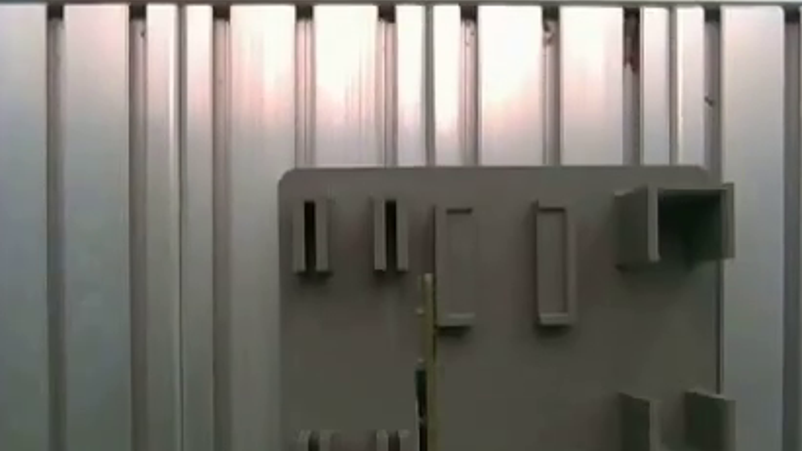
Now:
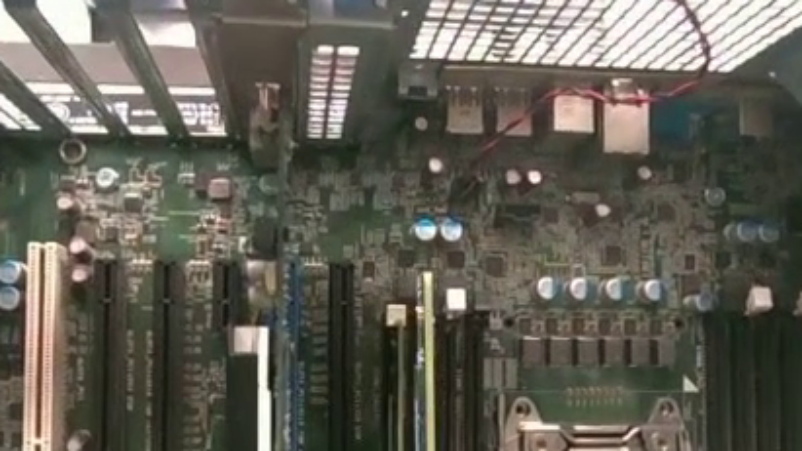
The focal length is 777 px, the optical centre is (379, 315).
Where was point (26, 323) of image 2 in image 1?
out of view
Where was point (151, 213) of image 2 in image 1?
out of view
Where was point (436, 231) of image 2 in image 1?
out of view
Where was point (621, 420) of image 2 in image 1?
out of view
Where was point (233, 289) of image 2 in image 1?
out of view
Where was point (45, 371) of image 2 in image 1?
out of view
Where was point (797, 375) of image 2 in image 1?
out of view
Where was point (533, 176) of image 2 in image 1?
out of view
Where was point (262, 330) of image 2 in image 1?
out of view
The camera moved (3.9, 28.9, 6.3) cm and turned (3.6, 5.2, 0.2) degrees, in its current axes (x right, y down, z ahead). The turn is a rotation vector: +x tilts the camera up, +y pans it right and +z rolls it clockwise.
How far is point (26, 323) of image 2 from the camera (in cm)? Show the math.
In image 1: out of view, so can't triangulate
Depth by eye ≈ 26.6 cm
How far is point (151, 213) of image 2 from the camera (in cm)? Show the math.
In image 1: out of view, so can't triangulate
Depth by eye ≈ 27.8 cm
